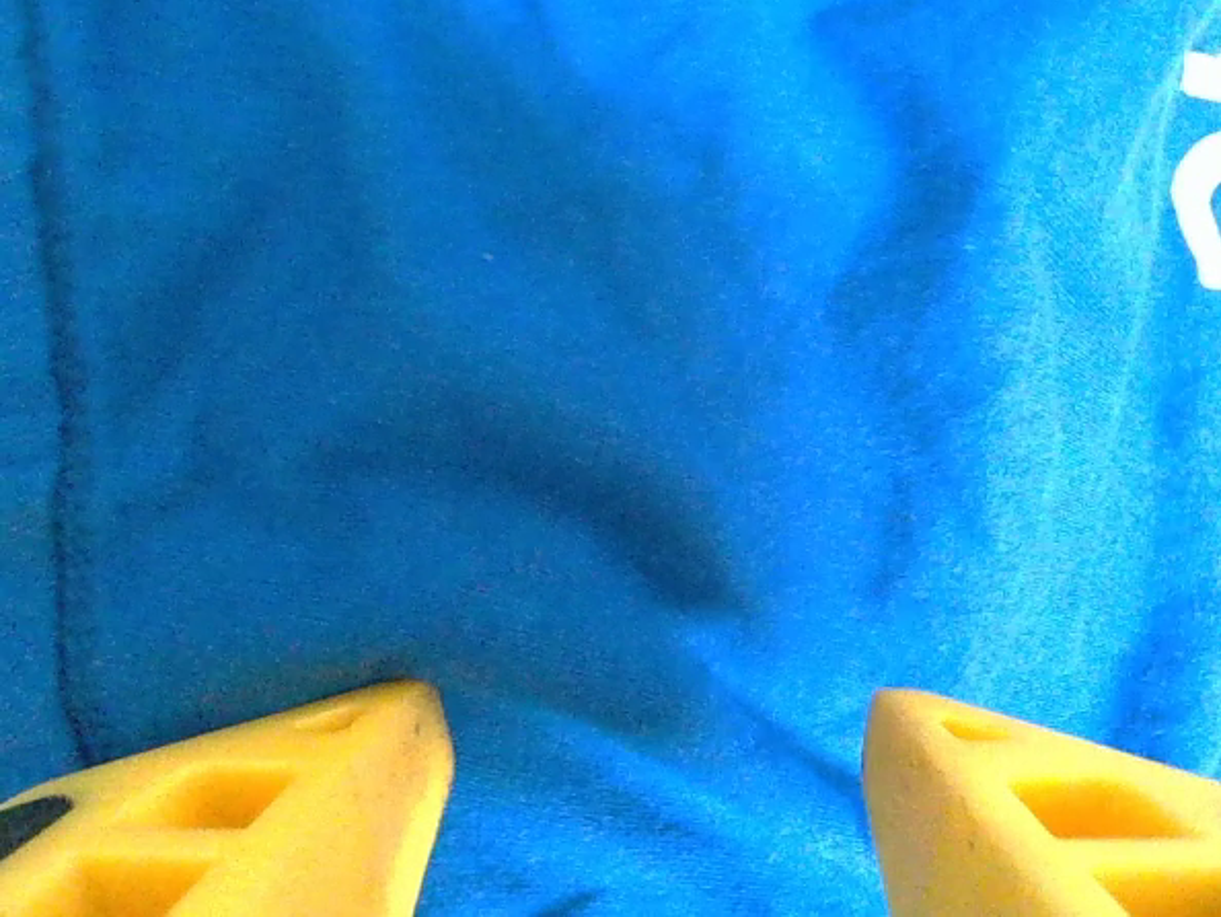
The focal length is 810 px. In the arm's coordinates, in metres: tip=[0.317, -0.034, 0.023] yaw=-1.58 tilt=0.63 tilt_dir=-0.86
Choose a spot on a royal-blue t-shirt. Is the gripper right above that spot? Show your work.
Royal-blue t-shirt: pixel (617, 340)
Where the gripper would land: (630, 709)
Error right in the image ≈ -0.002 m
Error up in the image ≈ 0.045 m
Image right, in the arm's axes = (cos(yaw), sin(yaw)) = (cos(-1.58), sin(-1.58)) = (-0.009, -1.000)
Image up, in the arm's axes = (-sin(yaw), cos(yaw)) = (1.000, -0.009)
Move = error right × image right + error up × image up = -0.002 × (-0.009, -1.000) + 0.045 × (1.000, -0.009) = (0.045, 0.002) m
New position = tip + move = (0.317, -0.034) + (0.045, 0.002) = (0.362, -0.032) m
Distance to move = √(0.045² + 0.002²) = 0.045 m
Lined up (within 0.02 m)? 0.045 ≥ 0.02, so no
